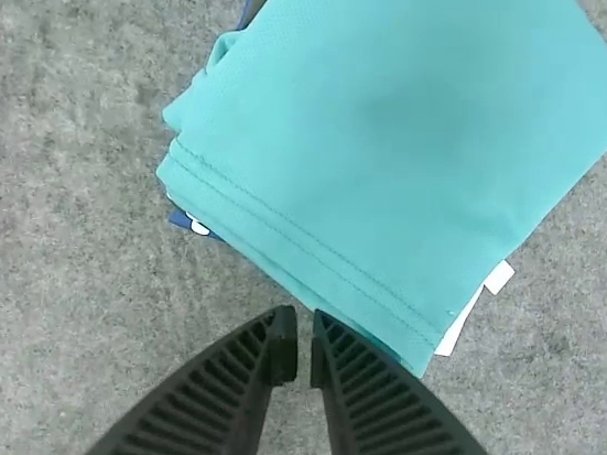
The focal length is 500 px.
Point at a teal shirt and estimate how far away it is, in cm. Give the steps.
Pixel: (408, 153)
Edge pixels: (265, 4), (532, 230)
Apparent span = √((532 - 265)² + (230 - 4)²) = 350 px
True span ≈ 14.0 cm
Distance from the camera = focal length × true span / apparent span = 500 × 14.0 / 350 = 20.0 cm
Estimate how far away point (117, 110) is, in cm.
25.4
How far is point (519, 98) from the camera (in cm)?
20.0
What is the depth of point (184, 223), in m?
0.261
